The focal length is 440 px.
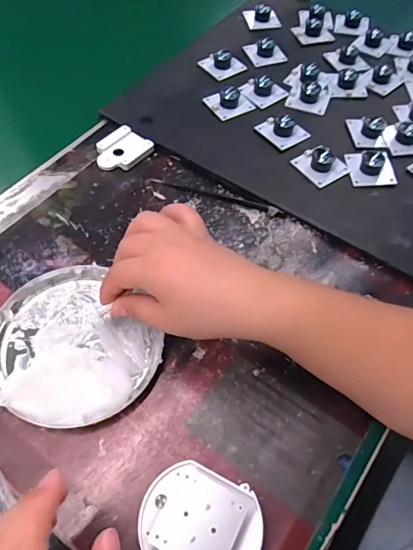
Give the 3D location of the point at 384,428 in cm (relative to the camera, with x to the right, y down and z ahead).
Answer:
(12.5, 10.8, 30.6)

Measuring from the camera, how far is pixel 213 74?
1.720ft

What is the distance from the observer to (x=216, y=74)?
0.52 m

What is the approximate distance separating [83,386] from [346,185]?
1.004 ft

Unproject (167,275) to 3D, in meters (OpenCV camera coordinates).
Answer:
(-0.024, 0.000, 0.273)

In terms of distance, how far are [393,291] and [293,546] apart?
0.22 metres

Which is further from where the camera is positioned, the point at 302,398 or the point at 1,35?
the point at 1,35

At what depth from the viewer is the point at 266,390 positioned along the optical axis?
322 mm

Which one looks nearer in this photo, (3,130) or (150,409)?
(150,409)

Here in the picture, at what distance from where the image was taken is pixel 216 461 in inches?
11.54

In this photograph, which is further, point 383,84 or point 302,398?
point 383,84

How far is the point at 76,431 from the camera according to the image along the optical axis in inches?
11.75

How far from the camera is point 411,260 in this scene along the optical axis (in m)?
0.38

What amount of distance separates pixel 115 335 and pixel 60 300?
0.06 m

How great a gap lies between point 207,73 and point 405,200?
10.69 inches

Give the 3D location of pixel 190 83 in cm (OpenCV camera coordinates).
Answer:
(-1.8, -21.7, 50.4)

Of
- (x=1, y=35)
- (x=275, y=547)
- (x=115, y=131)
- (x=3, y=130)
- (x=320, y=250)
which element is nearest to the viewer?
(x=275, y=547)

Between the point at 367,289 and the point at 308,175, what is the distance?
129mm

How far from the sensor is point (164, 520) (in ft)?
0.77

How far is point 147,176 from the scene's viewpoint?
0.44m

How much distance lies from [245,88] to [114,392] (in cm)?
37.4

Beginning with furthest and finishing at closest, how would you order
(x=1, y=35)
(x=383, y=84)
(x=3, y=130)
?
(x=3, y=130), (x=1, y=35), (x=383, y=84)

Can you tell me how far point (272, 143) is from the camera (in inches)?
18.00
